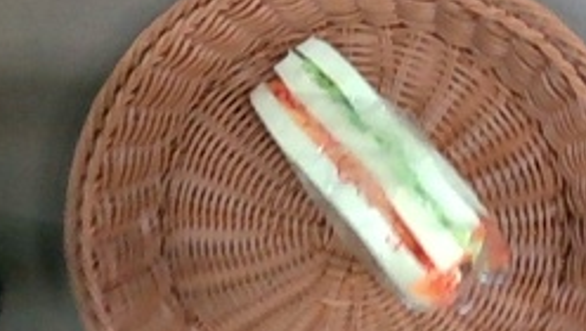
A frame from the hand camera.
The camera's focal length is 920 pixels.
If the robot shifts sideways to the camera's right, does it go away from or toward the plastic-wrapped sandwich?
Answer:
toward
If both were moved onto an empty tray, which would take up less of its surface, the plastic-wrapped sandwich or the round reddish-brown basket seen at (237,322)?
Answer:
the plastic-wrapped sandwich
